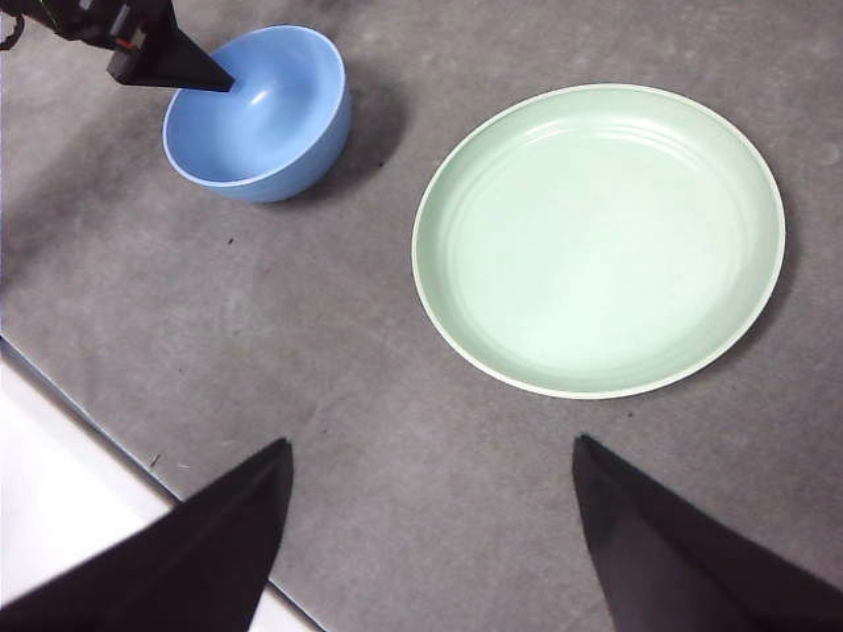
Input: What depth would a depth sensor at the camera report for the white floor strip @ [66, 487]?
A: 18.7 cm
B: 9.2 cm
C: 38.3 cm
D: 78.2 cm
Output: C
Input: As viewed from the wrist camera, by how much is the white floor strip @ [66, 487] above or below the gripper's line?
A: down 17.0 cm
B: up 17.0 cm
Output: A
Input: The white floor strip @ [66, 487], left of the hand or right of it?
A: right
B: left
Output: B
